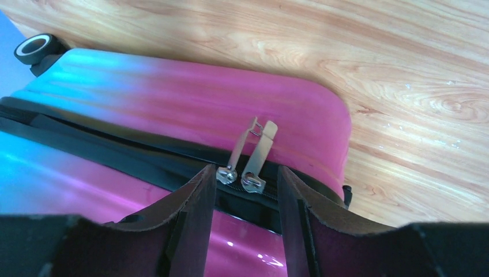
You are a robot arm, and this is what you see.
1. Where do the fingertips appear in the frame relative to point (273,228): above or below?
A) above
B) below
A
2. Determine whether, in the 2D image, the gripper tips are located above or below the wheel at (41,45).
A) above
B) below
B
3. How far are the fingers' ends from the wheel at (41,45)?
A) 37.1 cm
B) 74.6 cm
A
